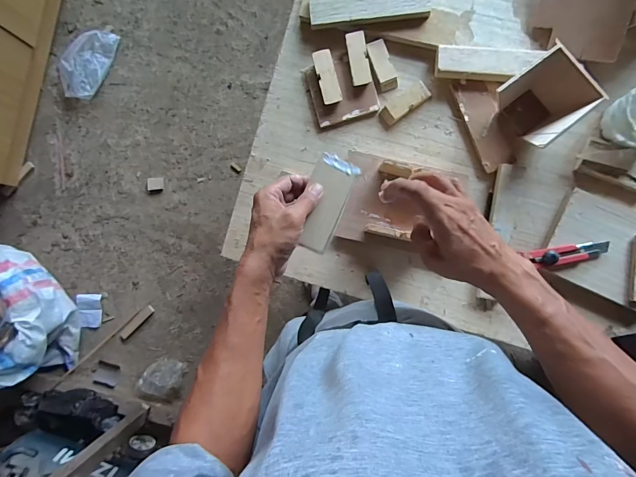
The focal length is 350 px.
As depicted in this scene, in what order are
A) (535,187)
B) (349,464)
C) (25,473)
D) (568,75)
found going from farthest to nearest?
(25,473) > (535,187) > (568,75) > (349,464)

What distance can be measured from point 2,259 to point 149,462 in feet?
4.541

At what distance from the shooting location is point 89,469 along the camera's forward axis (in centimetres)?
106.4

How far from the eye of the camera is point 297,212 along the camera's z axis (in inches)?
15.22

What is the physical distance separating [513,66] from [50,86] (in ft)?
6.036

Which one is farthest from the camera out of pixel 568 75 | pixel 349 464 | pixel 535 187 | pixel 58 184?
pixel 58 184

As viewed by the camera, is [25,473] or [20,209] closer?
[25,473]

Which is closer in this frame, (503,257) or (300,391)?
(300,391)

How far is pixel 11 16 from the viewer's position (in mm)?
1341

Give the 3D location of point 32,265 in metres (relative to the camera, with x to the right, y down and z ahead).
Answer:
(-1.115, 0.107, 1.356)

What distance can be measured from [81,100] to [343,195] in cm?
163.9

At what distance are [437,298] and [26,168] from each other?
1.784 m

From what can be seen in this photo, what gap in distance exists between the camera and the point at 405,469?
0.190 metres

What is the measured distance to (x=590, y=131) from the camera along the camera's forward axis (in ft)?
1.902

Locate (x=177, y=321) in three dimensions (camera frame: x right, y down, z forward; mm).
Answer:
(-598, 354, 1476)

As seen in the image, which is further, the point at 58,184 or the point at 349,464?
the point at 58,184

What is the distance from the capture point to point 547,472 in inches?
7.23

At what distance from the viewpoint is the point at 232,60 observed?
1.477 metres

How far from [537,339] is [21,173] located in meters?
1.928

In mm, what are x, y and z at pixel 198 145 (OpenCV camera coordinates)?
(-505, -394, 1470)

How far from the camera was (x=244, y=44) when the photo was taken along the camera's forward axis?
1477 mm

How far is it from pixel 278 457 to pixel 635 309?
0.642 metres

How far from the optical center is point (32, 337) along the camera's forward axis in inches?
48.99
